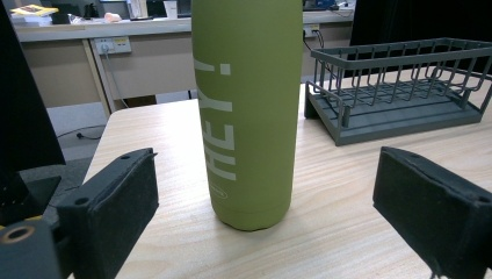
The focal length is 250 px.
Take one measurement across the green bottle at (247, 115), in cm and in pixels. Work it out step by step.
Actual span ≈ 6.6 cm
Edge pixels: (200, 115), (297, 115)
Apparent span = 297 − 200 = 97 px
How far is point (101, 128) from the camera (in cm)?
193.4
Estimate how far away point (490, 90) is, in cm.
36.0
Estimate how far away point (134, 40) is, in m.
1.391
